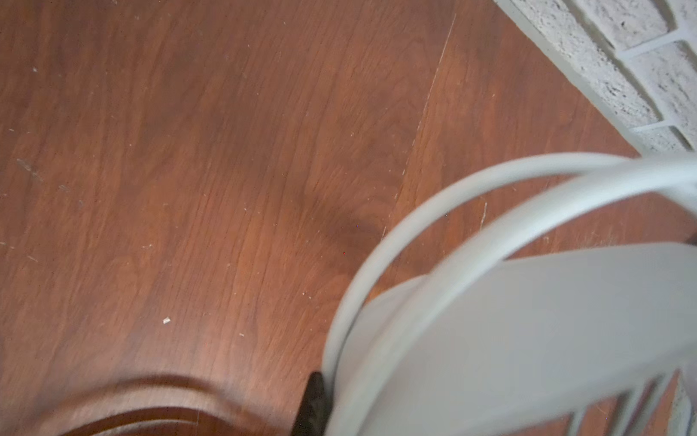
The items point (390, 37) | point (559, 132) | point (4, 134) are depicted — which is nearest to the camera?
point (4, 134)

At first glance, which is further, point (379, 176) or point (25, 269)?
point (379, 176)

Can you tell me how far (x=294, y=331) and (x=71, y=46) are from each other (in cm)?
19.4

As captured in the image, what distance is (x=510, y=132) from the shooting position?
0.29m

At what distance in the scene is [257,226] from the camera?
183 millimetres

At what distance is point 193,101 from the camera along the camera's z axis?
16.4 cm

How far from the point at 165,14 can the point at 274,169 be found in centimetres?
9.9

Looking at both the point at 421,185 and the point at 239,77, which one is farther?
the point at 421,185

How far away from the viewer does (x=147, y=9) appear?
0.15 meters

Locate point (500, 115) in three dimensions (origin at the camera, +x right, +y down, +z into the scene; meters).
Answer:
(0.141, -0.090, 0.280)

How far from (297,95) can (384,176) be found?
0.08 metres

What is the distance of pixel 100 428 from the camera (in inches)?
5.90

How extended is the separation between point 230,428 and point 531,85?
0.37 metres

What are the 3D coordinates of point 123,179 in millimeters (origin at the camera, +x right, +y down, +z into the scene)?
(-123, -19, 150)

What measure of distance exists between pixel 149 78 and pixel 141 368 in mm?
152

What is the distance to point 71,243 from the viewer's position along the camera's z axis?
141 mm

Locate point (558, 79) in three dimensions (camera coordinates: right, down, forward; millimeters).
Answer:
(218, -135, 314)

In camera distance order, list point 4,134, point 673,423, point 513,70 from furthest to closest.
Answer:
point 673,423, point 513,70, point 4,134

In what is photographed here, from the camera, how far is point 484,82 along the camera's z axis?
0.27m

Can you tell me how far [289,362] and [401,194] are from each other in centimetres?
14.2

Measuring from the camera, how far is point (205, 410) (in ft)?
0.57

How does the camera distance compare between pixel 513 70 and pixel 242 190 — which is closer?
pixel 242 190

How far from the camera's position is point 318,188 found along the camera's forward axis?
201mm
